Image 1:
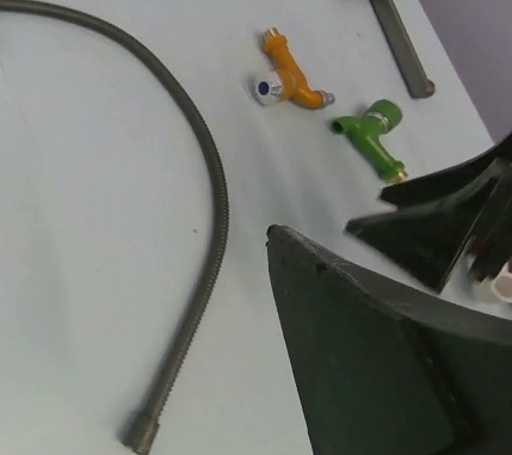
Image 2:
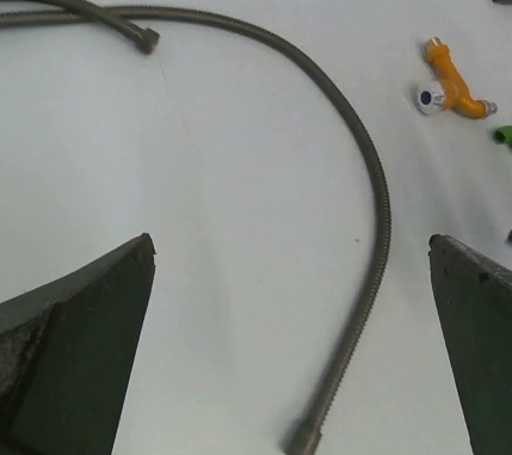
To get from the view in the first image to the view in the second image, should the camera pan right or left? Left.
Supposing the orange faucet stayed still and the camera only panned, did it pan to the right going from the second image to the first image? Yes.
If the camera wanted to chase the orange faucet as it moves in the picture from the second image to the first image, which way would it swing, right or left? Left.
